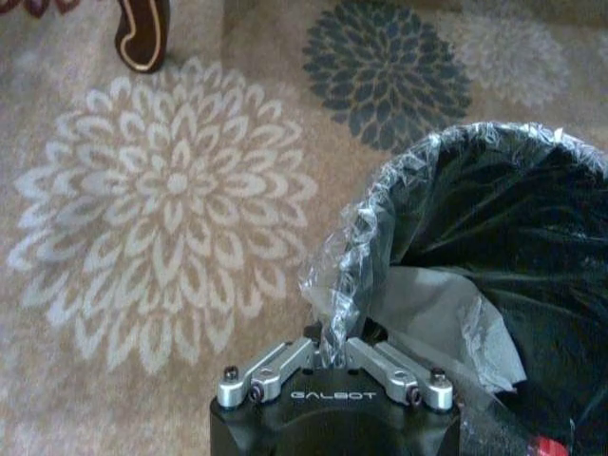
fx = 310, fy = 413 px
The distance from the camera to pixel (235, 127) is 0.55 metres.
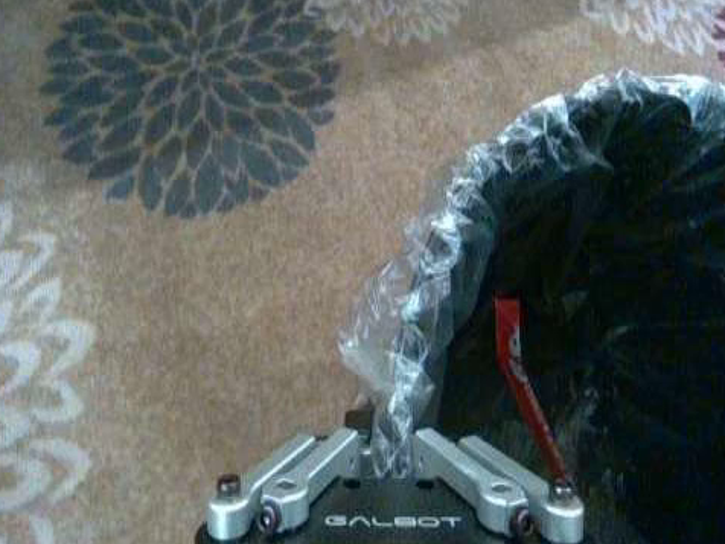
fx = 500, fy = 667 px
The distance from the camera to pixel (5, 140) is 0.55 metres.
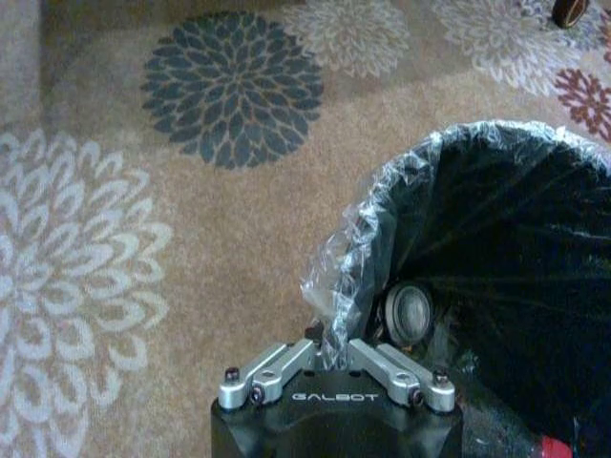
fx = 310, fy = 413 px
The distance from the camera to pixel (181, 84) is 0.62 metres.
